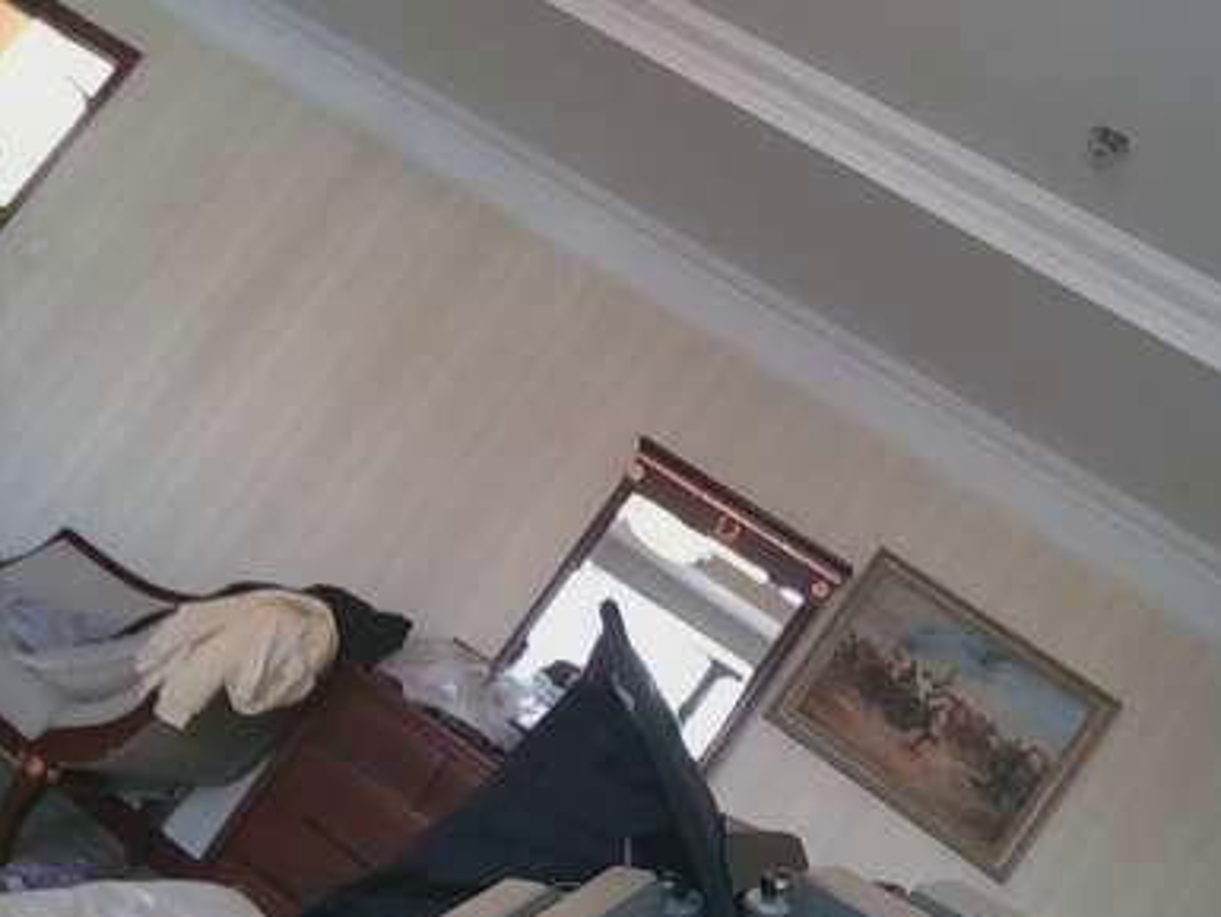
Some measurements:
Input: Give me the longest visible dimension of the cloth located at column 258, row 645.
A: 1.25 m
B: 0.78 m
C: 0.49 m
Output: C
